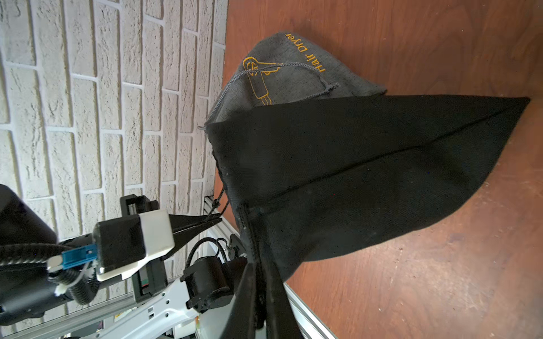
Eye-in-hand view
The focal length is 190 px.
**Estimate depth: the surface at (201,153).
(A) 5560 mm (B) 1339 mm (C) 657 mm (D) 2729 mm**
(C)

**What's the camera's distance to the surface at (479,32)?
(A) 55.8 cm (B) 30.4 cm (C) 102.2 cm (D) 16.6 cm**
(D)

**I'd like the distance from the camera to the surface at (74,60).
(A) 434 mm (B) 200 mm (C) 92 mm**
(A)

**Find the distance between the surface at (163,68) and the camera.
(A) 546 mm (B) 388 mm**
(A)

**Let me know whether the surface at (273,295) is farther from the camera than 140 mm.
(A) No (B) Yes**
(A)

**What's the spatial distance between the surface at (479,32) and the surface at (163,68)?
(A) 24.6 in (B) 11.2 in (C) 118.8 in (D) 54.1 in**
(A)

